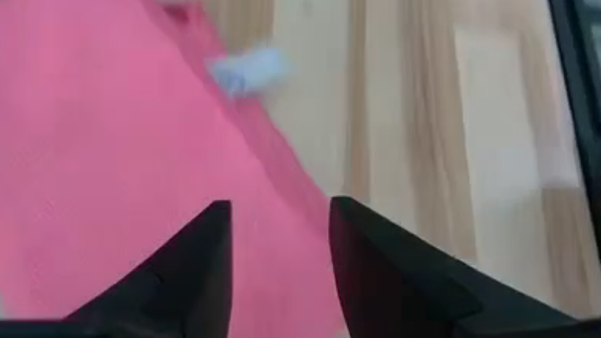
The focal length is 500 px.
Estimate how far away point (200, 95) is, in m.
0.19
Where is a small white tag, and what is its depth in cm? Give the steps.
Pixel: (250, 72)
Opposite edges: (244, 53), (255, 92)
Span in pixels = √((255 − 244)² + (92 − 53)²) = 41 px
Actual span ≈ 1.8 cm
Depth = focal length × actual span / span in pixels = 500 × 1.8 / 41 = 22.0 cm
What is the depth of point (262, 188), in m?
0.18
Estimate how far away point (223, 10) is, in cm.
21.9
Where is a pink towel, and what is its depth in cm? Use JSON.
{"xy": [78, 127], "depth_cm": 18.3}
